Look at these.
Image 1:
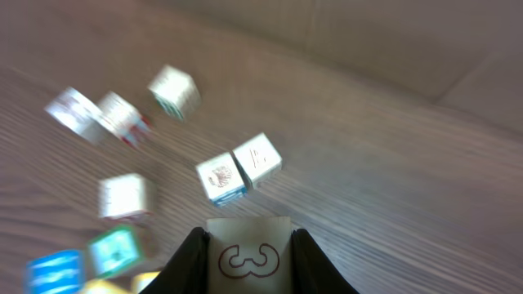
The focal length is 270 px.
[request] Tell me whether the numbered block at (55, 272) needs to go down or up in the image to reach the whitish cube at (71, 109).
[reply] Up
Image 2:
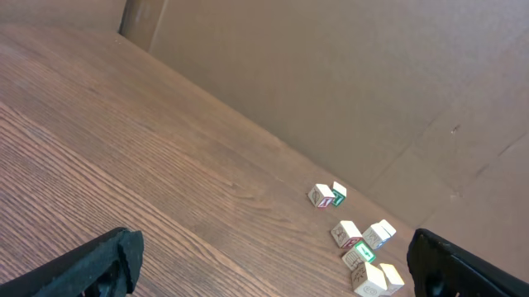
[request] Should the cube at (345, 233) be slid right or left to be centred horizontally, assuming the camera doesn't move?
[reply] Left
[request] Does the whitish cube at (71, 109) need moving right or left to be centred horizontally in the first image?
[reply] Right
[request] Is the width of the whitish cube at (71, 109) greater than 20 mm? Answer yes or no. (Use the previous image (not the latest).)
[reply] Yes
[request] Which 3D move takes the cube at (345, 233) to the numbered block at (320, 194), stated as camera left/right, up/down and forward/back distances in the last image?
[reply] 28 mm left; 50 mm up; 59 mm forward
